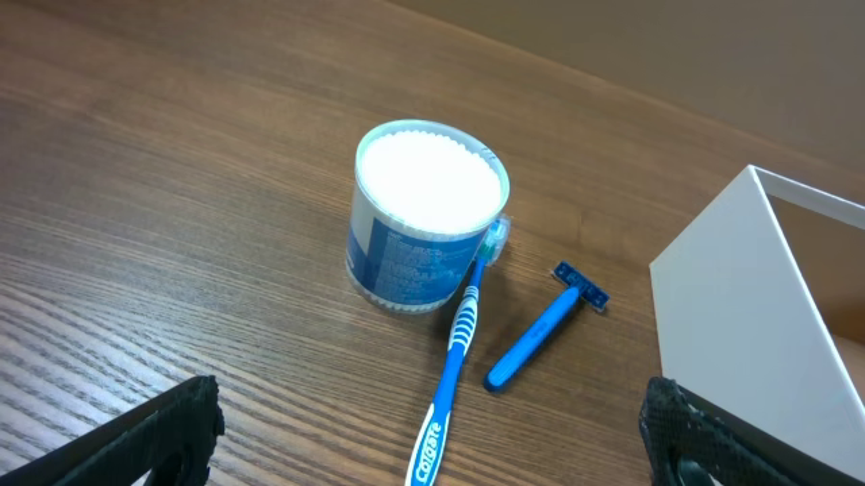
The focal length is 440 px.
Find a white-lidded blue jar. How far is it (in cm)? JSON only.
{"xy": [410, 258], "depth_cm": 22.3}
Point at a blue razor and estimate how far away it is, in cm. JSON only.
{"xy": [584, 290], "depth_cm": 29.8}
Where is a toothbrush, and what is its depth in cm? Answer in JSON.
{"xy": [427, 451], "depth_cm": 21.1}
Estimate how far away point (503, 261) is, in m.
0.310
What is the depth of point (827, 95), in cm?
51.1
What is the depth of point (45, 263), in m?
0.230
